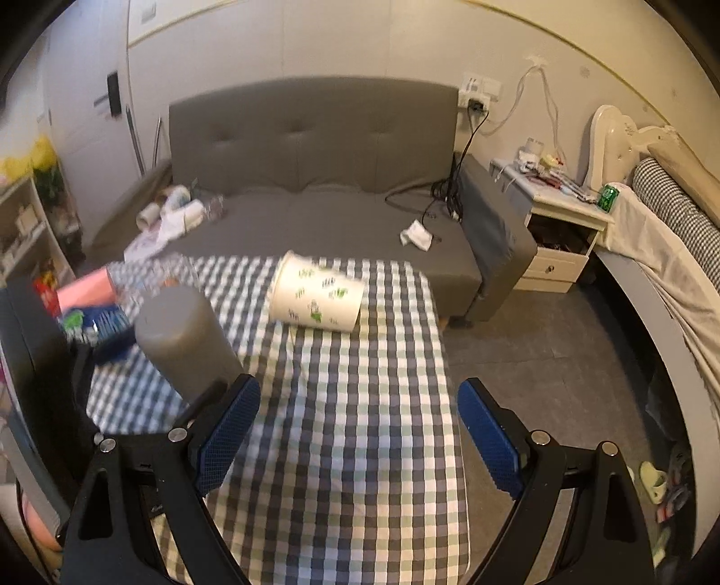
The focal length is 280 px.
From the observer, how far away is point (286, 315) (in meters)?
0.258

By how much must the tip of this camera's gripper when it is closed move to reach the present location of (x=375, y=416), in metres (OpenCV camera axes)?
(0.013, 0.064, 0.100)

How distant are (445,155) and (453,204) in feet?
0.664

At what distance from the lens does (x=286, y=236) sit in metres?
0.769

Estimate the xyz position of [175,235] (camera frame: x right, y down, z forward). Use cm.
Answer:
(-61.6, -22.5, 75.9)

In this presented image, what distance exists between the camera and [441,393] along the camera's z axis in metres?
0.246

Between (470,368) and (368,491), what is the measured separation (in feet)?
2.448

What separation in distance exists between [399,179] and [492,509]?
3.684ft

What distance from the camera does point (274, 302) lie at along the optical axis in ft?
0.813

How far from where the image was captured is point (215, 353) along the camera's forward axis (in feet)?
0.624

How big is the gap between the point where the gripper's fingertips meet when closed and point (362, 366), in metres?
0.137

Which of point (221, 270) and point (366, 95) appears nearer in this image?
point (221, 270)

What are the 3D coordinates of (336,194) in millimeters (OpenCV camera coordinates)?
(-86, -392, 954)

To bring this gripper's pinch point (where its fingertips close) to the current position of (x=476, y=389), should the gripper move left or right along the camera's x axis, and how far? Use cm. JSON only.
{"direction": "right", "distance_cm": 4.4}

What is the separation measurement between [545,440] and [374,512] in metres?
0.166

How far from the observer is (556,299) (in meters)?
1.079

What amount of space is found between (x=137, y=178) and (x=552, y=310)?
2.191 meters

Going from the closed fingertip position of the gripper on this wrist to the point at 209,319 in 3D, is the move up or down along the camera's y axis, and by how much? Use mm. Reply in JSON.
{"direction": "up", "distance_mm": 24}

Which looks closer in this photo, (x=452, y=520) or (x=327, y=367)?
(x=452, y=520)

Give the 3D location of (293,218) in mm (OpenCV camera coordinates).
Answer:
(-211, -265, 835)

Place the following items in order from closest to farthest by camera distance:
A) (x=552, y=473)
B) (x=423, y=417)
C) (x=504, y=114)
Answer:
(x=552, y=473) → (x=423, y=417) → (x=504, y=114)

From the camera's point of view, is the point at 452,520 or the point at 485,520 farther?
the point at 485,520

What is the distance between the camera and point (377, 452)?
206 millimetres

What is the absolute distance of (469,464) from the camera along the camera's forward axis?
2.062 ft

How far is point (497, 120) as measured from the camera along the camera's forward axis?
873 mm

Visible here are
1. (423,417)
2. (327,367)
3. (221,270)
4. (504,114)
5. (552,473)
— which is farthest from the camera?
(504,114)

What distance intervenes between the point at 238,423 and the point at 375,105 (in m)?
1.025
